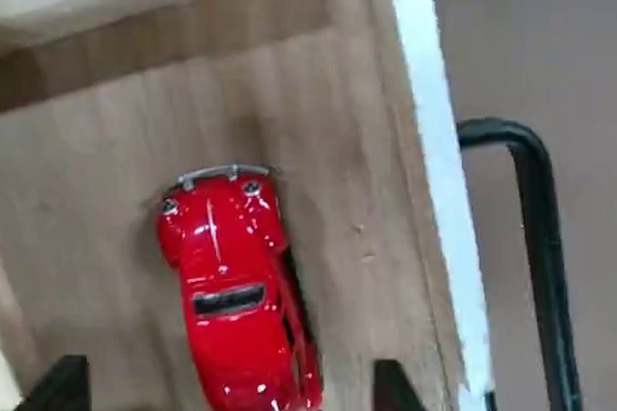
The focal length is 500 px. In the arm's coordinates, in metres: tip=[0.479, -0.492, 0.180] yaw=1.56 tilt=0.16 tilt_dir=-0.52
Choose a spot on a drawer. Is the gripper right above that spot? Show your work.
Drawer: pixel (411, 107)
Where the gripper would land: (244, 323)
Gap right in the image ≈ 0.049 m
Gap up in the image ≈ 0.080 m
Image right, in the arm's axes = (cos(yaw), sin(yaw)) = (cos(1.56), sin(1.56)) = (0.011, 1.000)
Image up, in the arm's axes = (-sin(yaw), cos(yaw)) = (-1.000, 0.011)
Move = gap right · image right + gap up · image up = 0.049 · (0.011, 1.000) + 0.080 · (-1.000, 0.011) = (-0.079, 0.050) m
Goal = tip + move = (0.479, -0.492) + (-0.079, 0.050) = (0.400, -0.442) m
Length of the move = √((-0.079)² + 0.050²) = 0.093 m
Lined up (within 0.02 m)? 0.093 ≥ 0.02, so no
